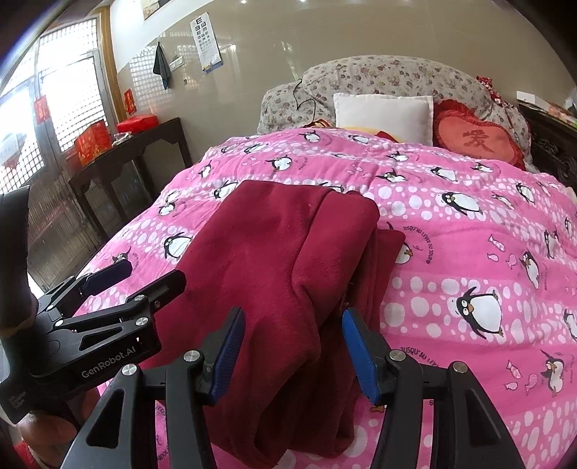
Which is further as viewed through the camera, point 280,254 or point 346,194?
point 346,194

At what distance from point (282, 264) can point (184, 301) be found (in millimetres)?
81

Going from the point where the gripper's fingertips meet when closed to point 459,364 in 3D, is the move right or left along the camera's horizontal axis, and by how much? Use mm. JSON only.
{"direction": "right", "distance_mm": 64}

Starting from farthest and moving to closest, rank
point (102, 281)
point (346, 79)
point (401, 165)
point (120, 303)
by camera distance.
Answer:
point (346, 79), point (401, 165), point (120, 303), point (102, 281)

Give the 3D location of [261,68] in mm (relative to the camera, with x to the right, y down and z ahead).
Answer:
(-167, -1116, 973)

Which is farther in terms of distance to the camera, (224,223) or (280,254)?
(224,223)

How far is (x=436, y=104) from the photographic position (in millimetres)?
582

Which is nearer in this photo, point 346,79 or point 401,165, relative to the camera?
point 401,165

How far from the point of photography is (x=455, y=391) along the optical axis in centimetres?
4.8

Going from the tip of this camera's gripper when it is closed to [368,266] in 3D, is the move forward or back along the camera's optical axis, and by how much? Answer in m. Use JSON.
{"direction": "forward", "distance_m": 0.032}

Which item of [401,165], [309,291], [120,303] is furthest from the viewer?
[401,165]

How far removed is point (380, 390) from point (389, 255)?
15.6 cm

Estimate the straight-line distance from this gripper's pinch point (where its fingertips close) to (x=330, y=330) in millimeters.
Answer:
30

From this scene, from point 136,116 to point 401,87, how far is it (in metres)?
2.176

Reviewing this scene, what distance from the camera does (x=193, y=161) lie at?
1.665 meters

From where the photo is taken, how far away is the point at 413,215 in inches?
8.94

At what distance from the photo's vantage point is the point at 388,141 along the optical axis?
1.453ft

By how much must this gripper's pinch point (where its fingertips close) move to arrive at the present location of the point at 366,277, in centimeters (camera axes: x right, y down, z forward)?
(5.5, -2.1, 2.7)

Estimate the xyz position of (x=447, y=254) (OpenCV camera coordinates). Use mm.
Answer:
(158, -1, 183)

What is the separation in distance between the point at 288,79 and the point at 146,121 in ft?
4.194

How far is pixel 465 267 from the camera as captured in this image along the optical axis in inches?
6.52

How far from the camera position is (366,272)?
158 mm

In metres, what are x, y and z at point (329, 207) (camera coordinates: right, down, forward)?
(0.035, -0.044, 0.196)

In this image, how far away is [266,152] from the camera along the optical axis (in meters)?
0.394

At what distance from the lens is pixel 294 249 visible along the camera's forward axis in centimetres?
17.1

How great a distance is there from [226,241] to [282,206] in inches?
2.58
